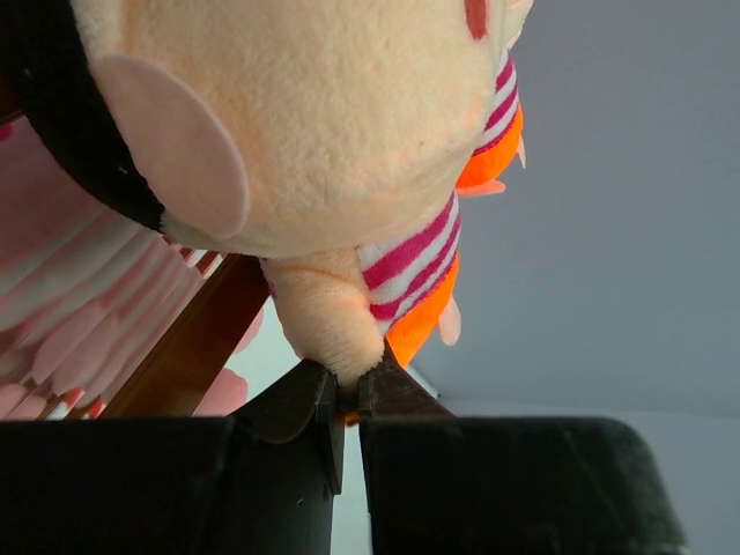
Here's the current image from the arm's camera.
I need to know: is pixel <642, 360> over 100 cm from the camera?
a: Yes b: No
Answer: b: No
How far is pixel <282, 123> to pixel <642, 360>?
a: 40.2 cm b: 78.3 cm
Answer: b: 78.3 cm
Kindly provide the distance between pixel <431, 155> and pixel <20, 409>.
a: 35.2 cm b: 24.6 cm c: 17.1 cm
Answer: c: 17.1 cm
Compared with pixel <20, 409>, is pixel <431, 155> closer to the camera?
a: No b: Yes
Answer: b: Yes
